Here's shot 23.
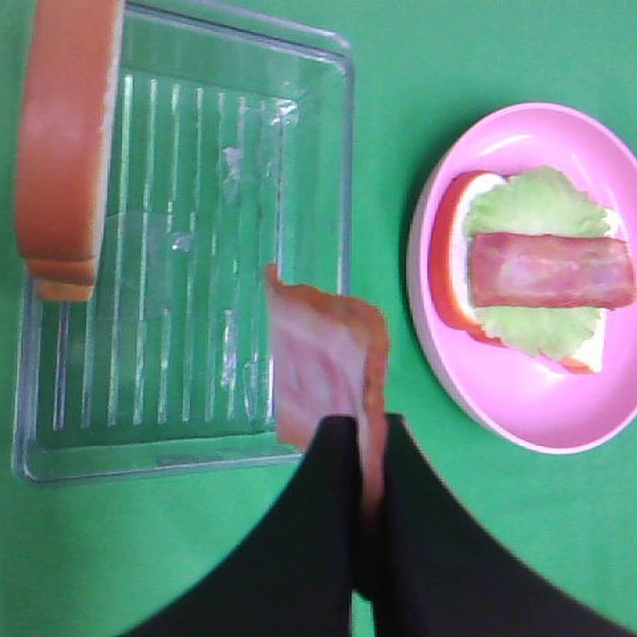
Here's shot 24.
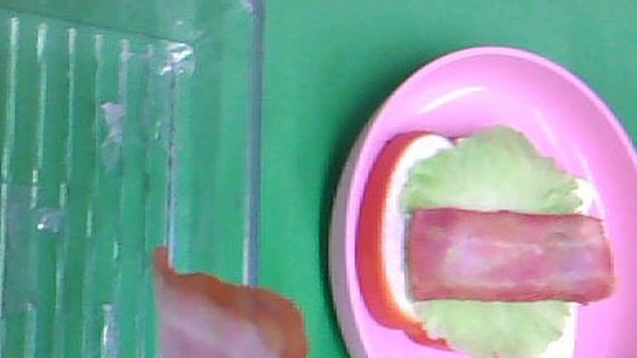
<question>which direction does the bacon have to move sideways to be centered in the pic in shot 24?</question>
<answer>left</answer>
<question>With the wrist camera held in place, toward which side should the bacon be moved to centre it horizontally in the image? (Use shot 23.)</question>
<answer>left</answer>
